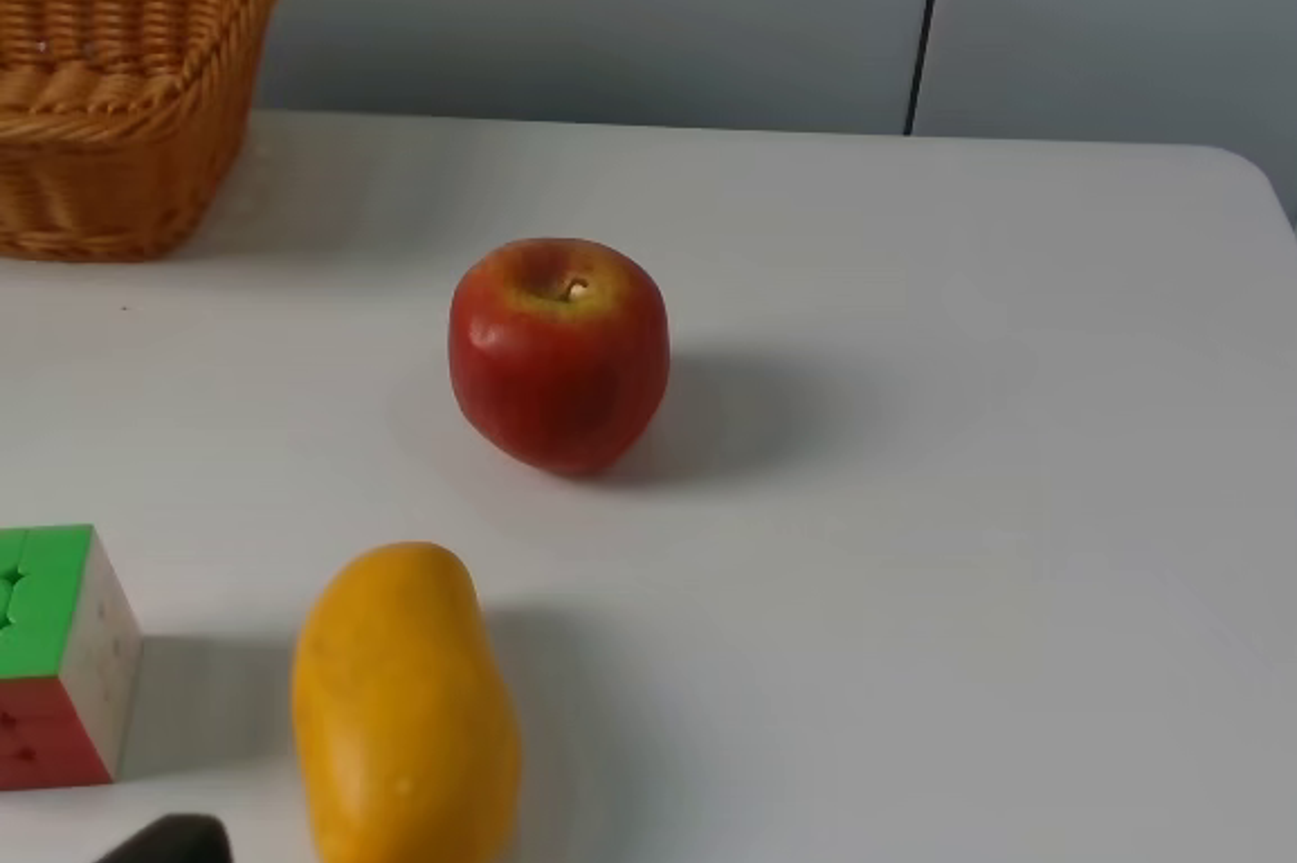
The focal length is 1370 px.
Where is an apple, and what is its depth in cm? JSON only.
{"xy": [558, 349], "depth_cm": 44.9}
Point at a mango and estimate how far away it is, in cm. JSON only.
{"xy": [405, 724], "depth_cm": 35.5}
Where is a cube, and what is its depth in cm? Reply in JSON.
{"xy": [55, 652], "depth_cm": 36.7}
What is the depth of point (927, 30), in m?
0.731
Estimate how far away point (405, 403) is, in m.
0.531
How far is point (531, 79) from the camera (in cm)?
74.3
